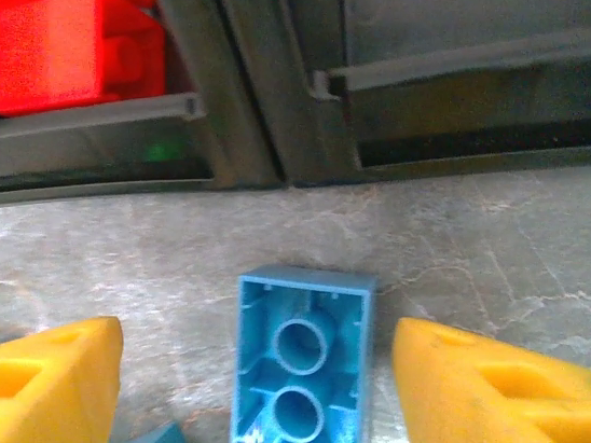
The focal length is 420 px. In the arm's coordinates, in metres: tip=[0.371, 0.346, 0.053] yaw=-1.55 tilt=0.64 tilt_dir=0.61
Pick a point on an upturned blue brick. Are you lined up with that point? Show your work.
Upturned blue brick: pixel (302, 368)
Where the gripper would land if lowered vertically: (277, 325)
Offset right in the image ≈ 0.007 m
Offset up in the image ≈ -0.009 m
Image right, in the arm's axes = (cos(yaw), sin(yaw)) = (cos(-1.55), sin(-1.55)) = (0.021, -1.000)
Image up, in the arm's axes = (-sin(yaw), cos(yaw)) = (1.000, 0.021)
Move = offset right · image right + offset up · image up = 0.007 · (0.021, -1.000) + (-0.009) · (1.000, 0.021) = (-0.009, -0.007) m
New position = tip + move = (0.371, 0.346) + (-0.009, -0.007) = (0.362, 0.339) m
Length of the move = √((-0.009)² + (-0.007)²) = 0.011 m
Lined up (within 0.02 m)? 0.011 < 0.02, so yes
